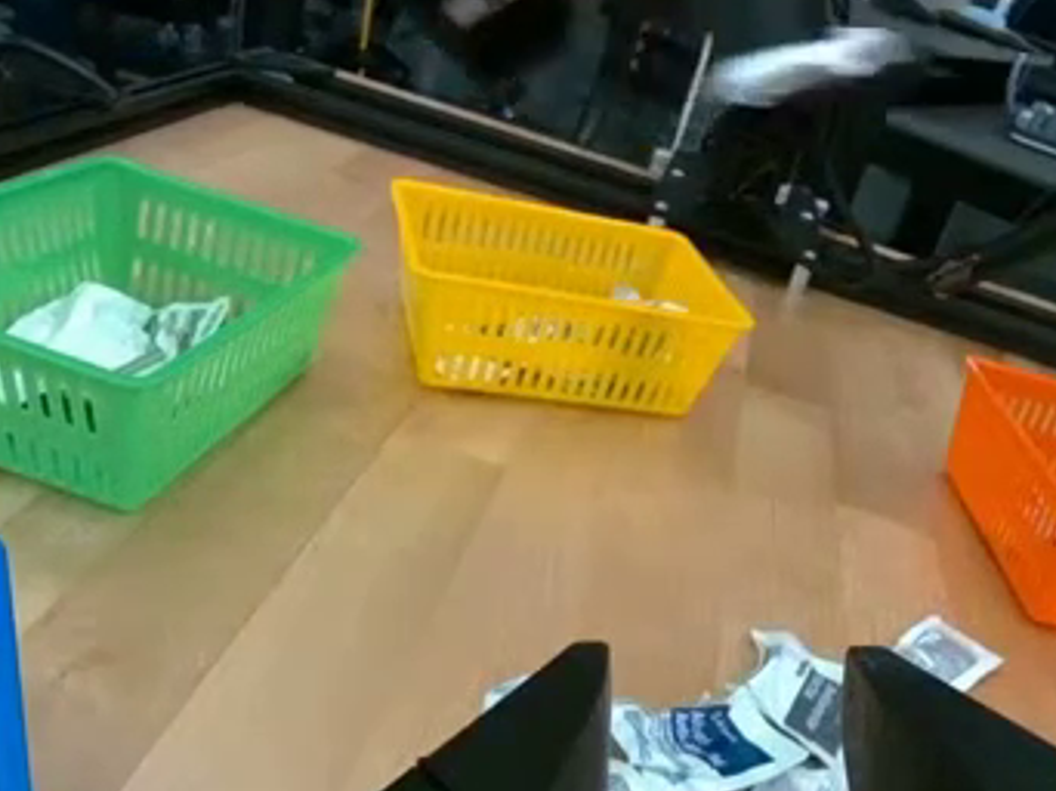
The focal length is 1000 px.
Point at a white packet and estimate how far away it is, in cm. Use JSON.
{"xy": [708, 752], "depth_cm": 28.1}
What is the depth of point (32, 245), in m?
0.365
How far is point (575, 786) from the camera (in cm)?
8.2
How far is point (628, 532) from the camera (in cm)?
38.3
